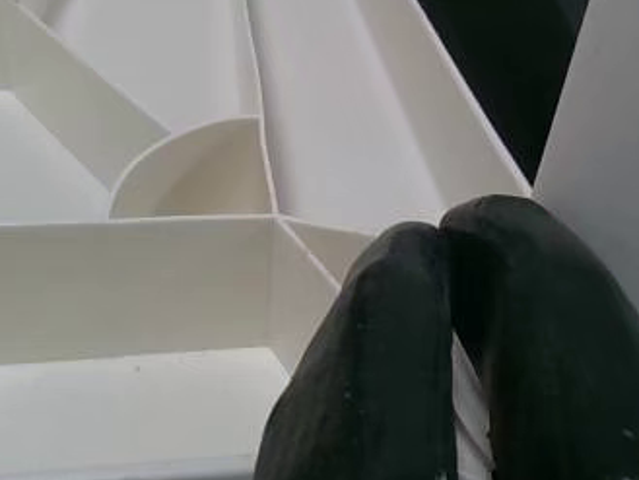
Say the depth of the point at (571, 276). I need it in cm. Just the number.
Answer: 7.1
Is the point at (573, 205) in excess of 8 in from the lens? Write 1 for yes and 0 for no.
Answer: 0
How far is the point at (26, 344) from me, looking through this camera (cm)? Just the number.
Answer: 13.8
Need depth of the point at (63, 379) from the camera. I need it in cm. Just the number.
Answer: 13.8
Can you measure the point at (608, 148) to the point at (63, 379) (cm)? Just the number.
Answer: 9.8
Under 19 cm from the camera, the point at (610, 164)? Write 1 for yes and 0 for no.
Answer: 1
